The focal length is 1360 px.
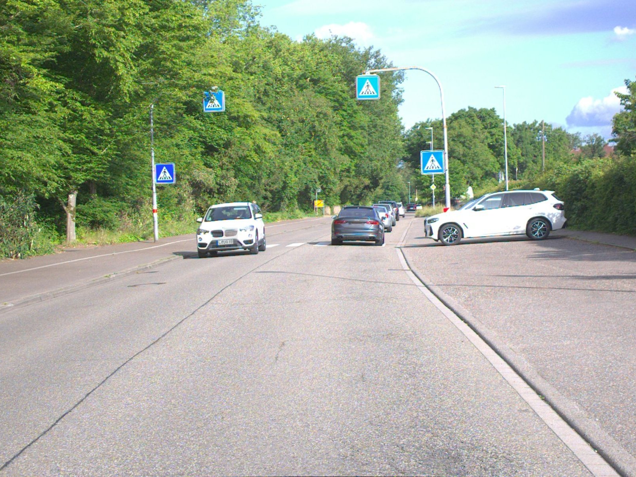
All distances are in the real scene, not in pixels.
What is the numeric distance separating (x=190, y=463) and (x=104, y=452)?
0.80m

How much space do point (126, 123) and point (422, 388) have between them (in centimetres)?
4135

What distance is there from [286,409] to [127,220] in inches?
1835

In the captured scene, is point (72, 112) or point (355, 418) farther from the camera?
point (72, 112)

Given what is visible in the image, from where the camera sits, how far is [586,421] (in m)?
8.86

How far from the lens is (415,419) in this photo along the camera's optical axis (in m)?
9.14

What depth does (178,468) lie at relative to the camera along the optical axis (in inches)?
299

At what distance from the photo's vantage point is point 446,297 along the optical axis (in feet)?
67.2

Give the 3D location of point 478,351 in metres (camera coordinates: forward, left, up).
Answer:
(12.84, -1.52, -1.06)

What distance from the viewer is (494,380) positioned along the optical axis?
1091cm

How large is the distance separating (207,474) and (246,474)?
0.29 m

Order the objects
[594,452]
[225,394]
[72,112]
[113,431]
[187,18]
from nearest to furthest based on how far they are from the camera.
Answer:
[594,452] → [113,431] → [225,394] → [72,112] → [187,18]

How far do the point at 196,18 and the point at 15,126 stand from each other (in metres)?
16.6

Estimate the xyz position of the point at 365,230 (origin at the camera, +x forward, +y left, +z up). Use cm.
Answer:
(4716, -164, 27)

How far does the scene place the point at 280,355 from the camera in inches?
504

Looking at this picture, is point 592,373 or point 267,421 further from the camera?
point 592,373

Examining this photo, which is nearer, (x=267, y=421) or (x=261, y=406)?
(x=267, y=421)

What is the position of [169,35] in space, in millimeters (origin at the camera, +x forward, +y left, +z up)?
(49693, 5399, 7361)

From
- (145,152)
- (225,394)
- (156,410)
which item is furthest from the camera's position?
(145,152)

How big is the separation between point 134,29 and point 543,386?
3524 cm

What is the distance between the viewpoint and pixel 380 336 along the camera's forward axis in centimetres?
1453

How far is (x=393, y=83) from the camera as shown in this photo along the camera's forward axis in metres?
47.0

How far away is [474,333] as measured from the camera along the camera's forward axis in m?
14.5
